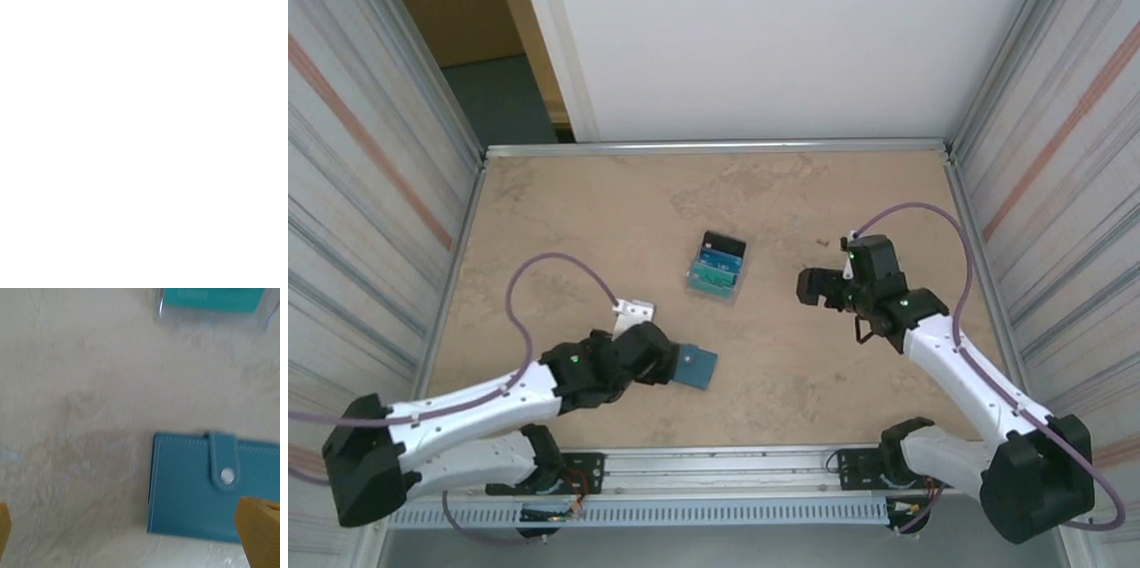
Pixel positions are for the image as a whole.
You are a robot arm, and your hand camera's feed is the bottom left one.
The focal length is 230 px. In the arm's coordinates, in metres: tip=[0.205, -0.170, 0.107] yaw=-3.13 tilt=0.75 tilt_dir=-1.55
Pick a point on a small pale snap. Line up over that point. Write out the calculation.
Small pale snap: at (226, 474)
Spot straight below the gripper: (120, 503)
Offset right in the picture ~ 0.076 m
Offset up in the picture ~ 0.019 m
Picture right, in the arm's axes = (cos(yaw), sin(yaw)) = (cos(-3.13), sin(-3.13)) = (-1.000, -0.012)
Picture up, in the arm's axes = (-sin(yaw), cos(yaw)) = (0.012, -1.000)
Move = offset right * picture right + offset up * picture up = 0.076 * (-1.000, -0.012) + 0.019 * (0.012, -1.000) = (-0.076, -0.020) m
Goal = tip + move = (0.205, -0.170) + (-0.076, -0.020) = (0.129, -0.190) m
Distance to move = sqrt((-0.076)**2 + (-0.020)**2) = 0.079 m
Lined up before moving (within 0.02 m)? 0.079 >= 0.02, so no
